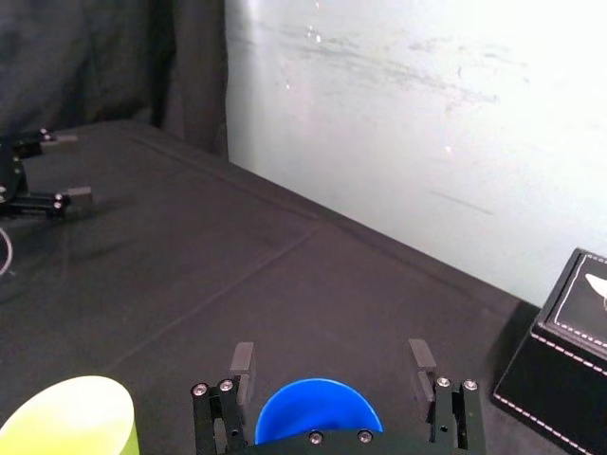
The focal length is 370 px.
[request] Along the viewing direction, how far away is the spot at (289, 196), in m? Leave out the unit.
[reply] 0.572
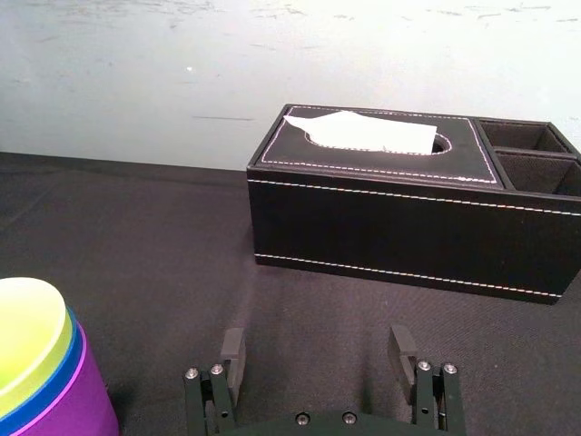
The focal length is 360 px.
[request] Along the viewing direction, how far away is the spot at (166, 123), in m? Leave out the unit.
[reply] 0.707
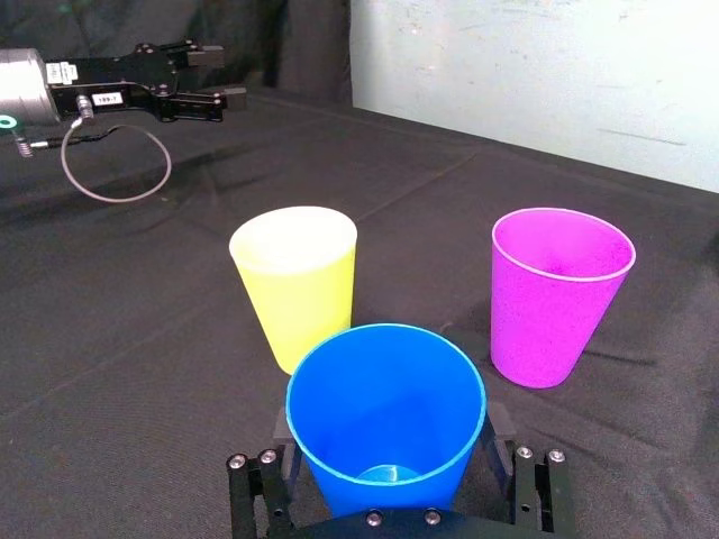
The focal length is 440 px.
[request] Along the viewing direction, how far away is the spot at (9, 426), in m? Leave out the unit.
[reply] 0.238
